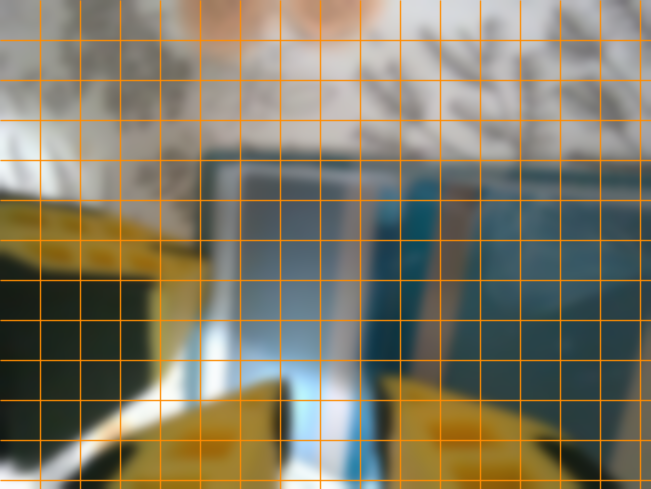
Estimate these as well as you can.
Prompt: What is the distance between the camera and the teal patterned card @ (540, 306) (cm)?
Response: The depth is 8.8cm.

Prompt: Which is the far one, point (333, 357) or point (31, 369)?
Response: That would be point (333, 357).

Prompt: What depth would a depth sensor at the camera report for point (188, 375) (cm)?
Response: The depth is 14.9cm.

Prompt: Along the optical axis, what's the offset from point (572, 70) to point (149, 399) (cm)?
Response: 7.3cm behind.

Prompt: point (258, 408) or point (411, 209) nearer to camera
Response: That's point (258, 408).

